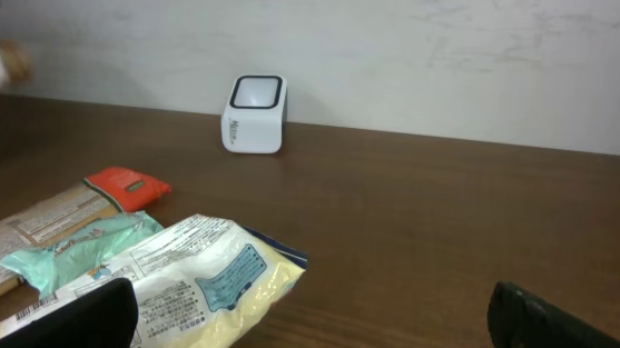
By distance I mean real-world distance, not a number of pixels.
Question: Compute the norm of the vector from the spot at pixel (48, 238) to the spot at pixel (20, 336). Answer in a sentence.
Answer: The distance from the spot at pixel (48, 238) to the spot at pixel (20, 336) is 13.2 inches.

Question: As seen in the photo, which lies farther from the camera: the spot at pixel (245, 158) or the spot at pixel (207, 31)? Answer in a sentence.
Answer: Depth comparison of the spot at pixel (245, 158) and the spot at pixel (207, 31): the farther is the spot at pixel (207, 31).

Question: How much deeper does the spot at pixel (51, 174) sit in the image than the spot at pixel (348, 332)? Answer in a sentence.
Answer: The extra depth of the spot at pixel (51, 174) over the spot at pixel (348, 332) is 8.6 inches.

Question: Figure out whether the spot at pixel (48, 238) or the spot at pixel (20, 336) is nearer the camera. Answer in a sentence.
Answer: Of the spot at pixel (20, 336) and the spot at pixel (48, 238), the camera is closer to the spot at pixel (20, 336).

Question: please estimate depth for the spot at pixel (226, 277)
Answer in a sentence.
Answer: Seen from the camera, the spot at pixel (226, 277) lies at a depth of 11.4 inches.

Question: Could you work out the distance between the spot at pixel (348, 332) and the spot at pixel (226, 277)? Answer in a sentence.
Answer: The straight-line distance between the spot at pixel (348, 332) and the spot at pixel (226, 277) is 4.2 inches.

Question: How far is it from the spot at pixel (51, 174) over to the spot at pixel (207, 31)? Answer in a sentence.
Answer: The spot at pixel (51, 174) and the spot at pixel (207, 31) are 13.1 inches apart.

